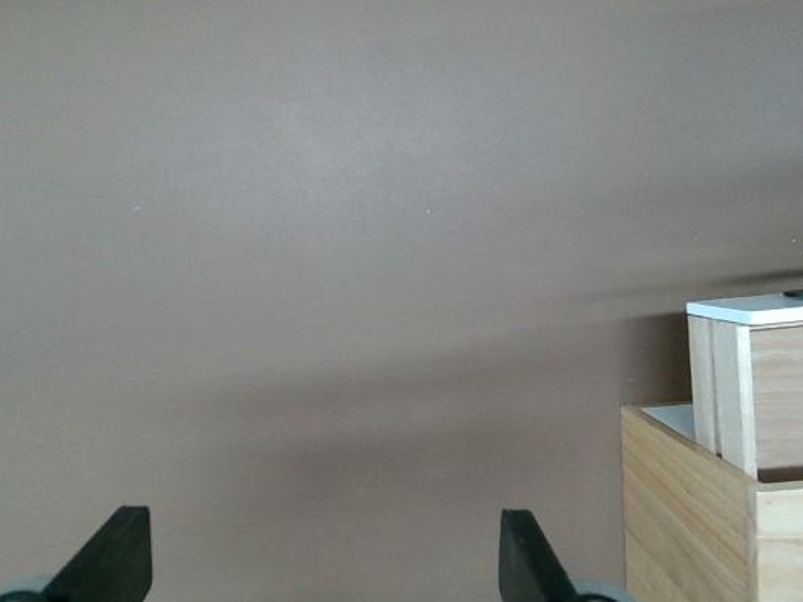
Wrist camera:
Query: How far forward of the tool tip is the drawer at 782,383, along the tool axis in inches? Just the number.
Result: 11.3
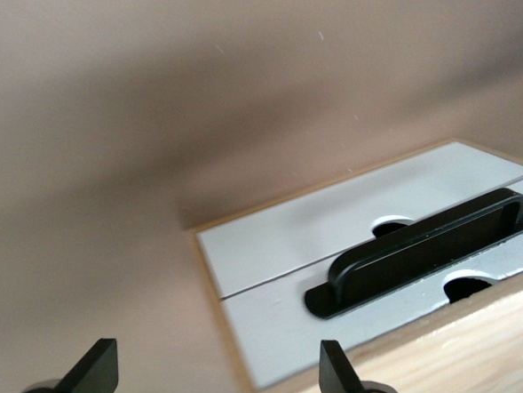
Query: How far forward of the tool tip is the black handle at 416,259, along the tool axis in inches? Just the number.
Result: 3.9
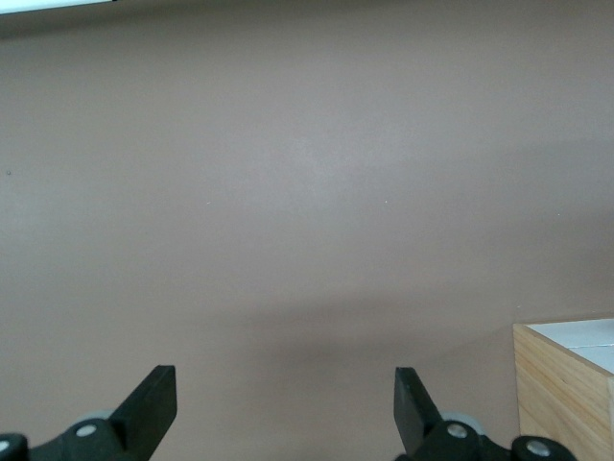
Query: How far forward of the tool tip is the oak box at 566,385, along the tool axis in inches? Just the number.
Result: 10.3
